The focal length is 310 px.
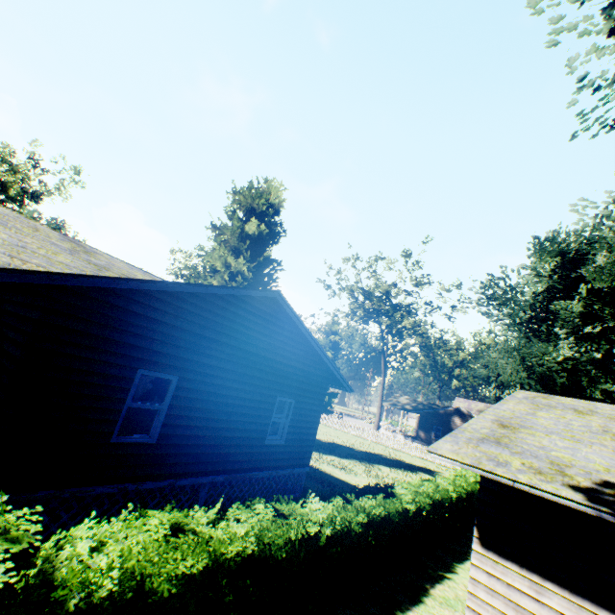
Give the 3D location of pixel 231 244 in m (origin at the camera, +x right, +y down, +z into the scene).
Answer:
(-6.20, -5.11, 24.95)

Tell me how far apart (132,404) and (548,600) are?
28.1 feet

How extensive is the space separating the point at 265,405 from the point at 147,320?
4.95 metres

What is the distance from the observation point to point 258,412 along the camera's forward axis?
1004cm

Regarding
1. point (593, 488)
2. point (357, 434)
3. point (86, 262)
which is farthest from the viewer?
point (357, 434)

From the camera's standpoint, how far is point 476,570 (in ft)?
19.3

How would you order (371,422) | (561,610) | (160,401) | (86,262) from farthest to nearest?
(371,422)
(160,401)
(86,262)
(561,610)

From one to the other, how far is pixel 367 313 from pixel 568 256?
22.2 m

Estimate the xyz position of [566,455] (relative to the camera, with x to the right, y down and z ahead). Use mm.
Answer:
(4889, 2784, 5805)

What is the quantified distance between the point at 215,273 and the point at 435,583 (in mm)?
20976

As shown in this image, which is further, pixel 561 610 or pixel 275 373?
pixel 275 373

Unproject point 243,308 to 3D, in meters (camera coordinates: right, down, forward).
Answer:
(-1.94, 0.04, 9.31)

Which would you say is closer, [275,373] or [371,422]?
[275,373]

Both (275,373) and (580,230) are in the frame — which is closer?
(275,373)

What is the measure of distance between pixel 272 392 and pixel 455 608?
7.19 meters

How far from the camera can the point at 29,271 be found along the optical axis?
194 inches

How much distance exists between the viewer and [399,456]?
29.1 metres

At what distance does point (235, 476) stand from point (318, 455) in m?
13.0

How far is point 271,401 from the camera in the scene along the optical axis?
1052 cm

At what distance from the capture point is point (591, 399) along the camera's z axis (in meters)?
33.1

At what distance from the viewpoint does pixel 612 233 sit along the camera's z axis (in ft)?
48.1

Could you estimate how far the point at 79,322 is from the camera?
237 inches

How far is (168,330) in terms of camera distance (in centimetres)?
747
